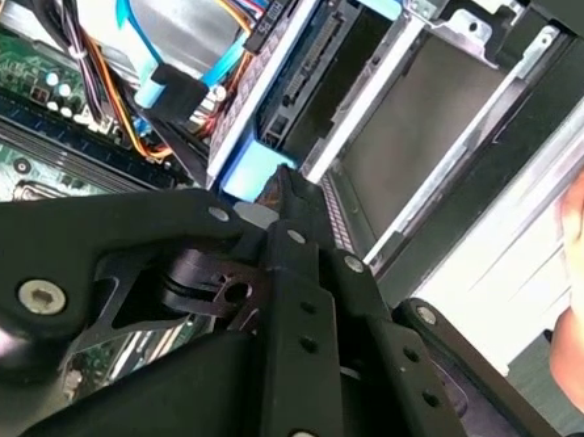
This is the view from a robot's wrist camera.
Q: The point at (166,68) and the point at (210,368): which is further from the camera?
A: the point at (166,68)
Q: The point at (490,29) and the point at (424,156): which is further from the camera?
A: the point at (424,156)
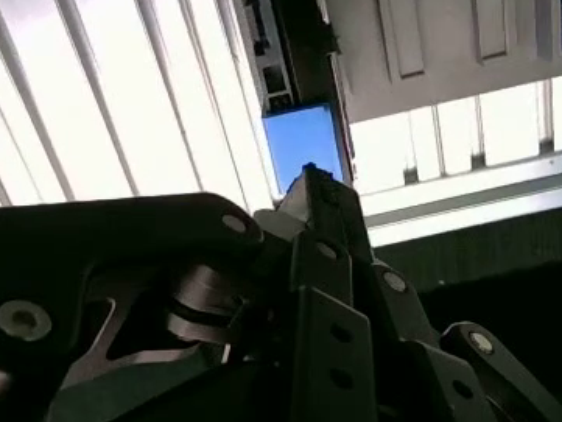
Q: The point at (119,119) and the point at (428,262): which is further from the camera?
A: the point at (428,262)
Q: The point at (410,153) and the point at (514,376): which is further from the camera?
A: the point at (410,153)
